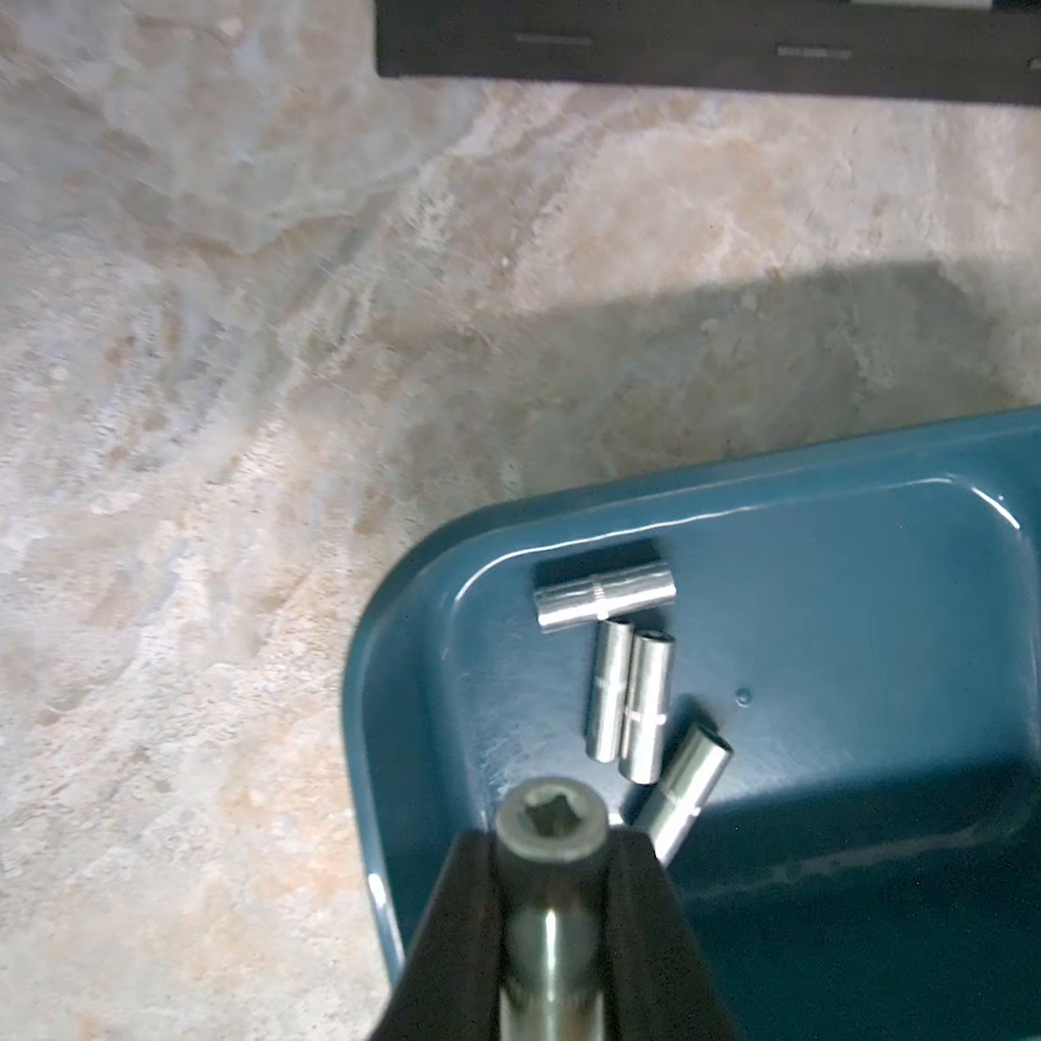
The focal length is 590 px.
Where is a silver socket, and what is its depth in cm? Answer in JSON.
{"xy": [599, 598], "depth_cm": 20.0}
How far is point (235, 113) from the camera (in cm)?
19.5
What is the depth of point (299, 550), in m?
0.208
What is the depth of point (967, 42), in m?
0.172
